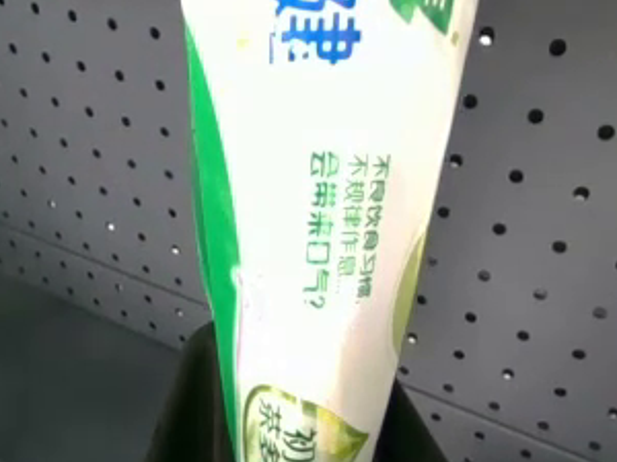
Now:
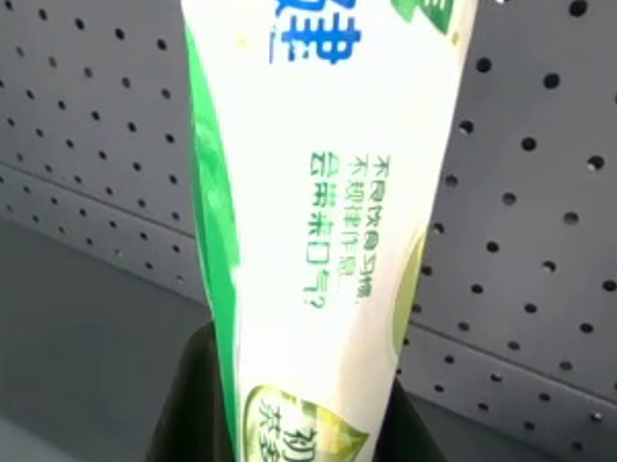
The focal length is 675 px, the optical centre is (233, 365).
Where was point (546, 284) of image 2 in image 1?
[523, 350]
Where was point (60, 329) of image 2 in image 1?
[69, 387]
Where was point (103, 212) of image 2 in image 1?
[110, 276]
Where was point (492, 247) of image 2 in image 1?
[471, 317]
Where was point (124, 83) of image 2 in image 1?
[130, 163]
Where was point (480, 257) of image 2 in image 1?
[460, 326]
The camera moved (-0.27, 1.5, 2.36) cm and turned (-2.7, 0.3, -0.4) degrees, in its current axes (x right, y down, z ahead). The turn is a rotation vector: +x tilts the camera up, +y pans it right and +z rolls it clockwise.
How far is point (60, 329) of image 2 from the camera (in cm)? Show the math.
In image 1: (69, 387)
Lens distortion: small
Without the rotation = (69, 387) rotated by (2.7, -0.3, 0.4) degrees = (65, 354)
Parallax in y = 354 − 329 = 25 px
Pixels from centre = 354 − 365 = -11 px
Depth = (focal length × move down − pixels from centre × move ahead) ÷ parallax = (675 × 1.5 − (-11) × 2.36) ÷ 25 = (1012.5 − (-25.96)) ÷ 25 = 1038.46 ÷ 25 = 41.5 cm
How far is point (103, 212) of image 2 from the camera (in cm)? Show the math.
In image 1: (110, 276)
Lens distortion: small
Without the rotation = (110, 276) rotated by (2.7, -0.3, 0.4) degrees = (106, 242)
Parallax in y = 242 − 212 = 30 px
Pixels from centre = 242 − 365 = -123 px
Depth = (focal length × move down − pixels from centre × move ahead) ÷ parallax = (675 × 1.5 − (-123) × 2.36) ÷ 30 = (1012.5 − (-290.28)) ÷ 30 = 1302.78 ÷ 30 = 43.4 cm
